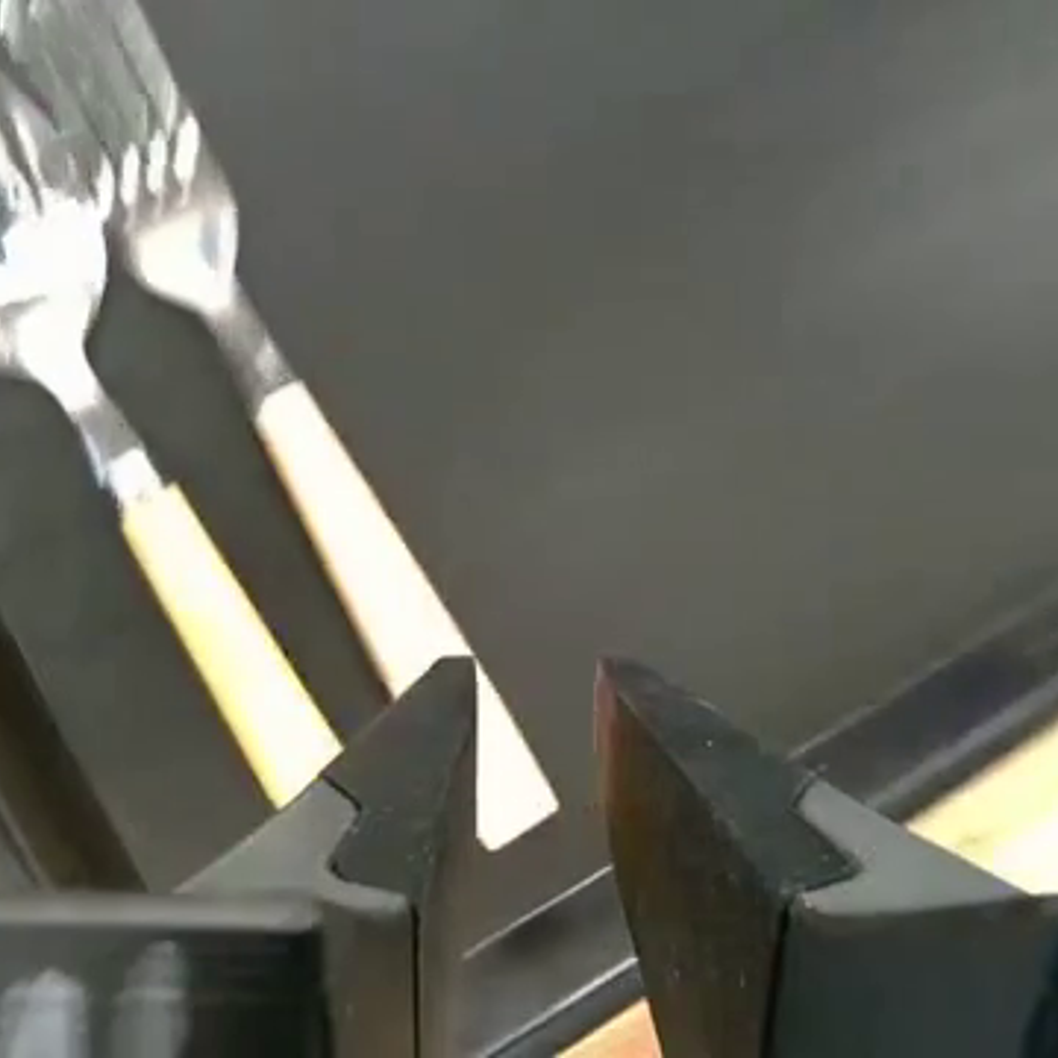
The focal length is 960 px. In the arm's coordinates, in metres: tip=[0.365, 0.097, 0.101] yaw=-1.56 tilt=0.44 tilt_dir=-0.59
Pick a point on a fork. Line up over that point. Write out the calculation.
Fork: pixel (365, 574)
Spot straight below the gripper: (386, 630)
Offset right in the picture ≈ -0.005 m
Offset up in the picture ≈ 0.012 m
Picture right, in the arm's axes = (cos(yaw), sin(yaw)) = (cos(-1.56), sin(-1.56)) = (0.011, -1.000)
Picture up, in the arm's axes = (-sin(yaw), cos(yaw)) = (1.000, 0.011)
Move = offset right · picture right + offset up · picture up = -0.005 · (0.011, -1.000) + 0.012 · (1.000, 0.011) = (0.012, 0.005) m
Goal = tip + move = (0.365, 0.097) + (0.012, 0.005) = (0.377, 0.102) m
Length of the move = √(0.012² + 0.005²) = 0.013 m
Lined up before the move (within 0.02 m)? 0.013 < 0.02, so yes
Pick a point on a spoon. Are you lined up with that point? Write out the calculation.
Spoon: pixel (174, 574)
Spot straight below the gripper: (386, 630)
Offset right in the picture ≈ -0.045 m
Offset up in the picture ≈ 0.013 m
Picture right, in the arm's axes = (cos(yaw), sin(yaw)) = (cos(-1.56), sin(-1.56)) = (0.011, -1.000)
Picture up, in the arm's axes = (-sin(yaw), cos(yaw)) = (1.000, 0.011)
Move = offset right · picture right + offset up · picture up = -0.045 · (0.011, -1.000) + 0.013 · (1.000, 0.011) = (0.013, 0.045) m
Goal = tip + move = (0.365, 0.097) + (0.013, 0.045) = (0.378, 0.142) m
Length of the move = √(0.013² + 0.045²) = 0.047 m
Lined up (within 0.02 m)? 0.047 ≥ 0.02, so no
